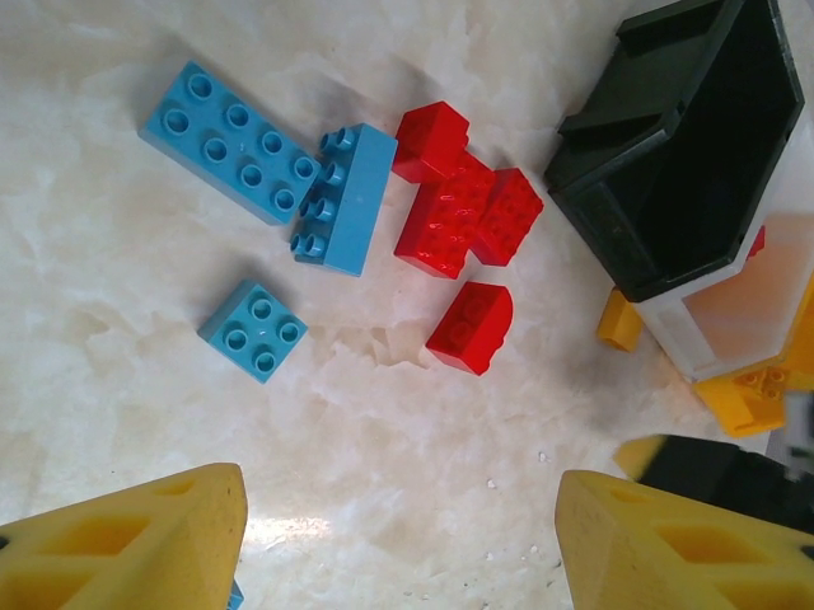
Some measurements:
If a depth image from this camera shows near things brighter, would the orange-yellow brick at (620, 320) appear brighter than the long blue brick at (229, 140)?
No

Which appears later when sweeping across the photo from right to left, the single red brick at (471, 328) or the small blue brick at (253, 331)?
The small blue brick

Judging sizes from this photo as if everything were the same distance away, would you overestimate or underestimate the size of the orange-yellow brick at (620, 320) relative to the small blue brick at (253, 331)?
Underestimate

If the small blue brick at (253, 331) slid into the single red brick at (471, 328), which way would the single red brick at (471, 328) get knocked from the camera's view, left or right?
Right

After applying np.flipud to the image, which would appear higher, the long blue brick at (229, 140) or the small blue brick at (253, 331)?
The small blue brick

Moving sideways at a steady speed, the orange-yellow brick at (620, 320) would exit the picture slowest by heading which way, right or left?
Left

